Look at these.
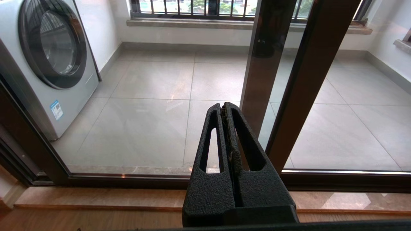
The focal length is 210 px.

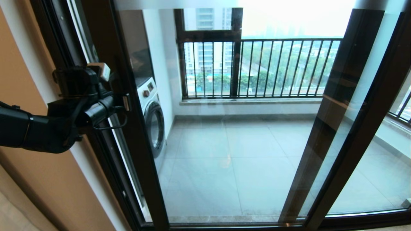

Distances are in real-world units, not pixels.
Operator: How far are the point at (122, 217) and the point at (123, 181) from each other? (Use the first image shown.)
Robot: About 5.6 inches
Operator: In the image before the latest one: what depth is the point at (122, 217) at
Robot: About 33.8 inches
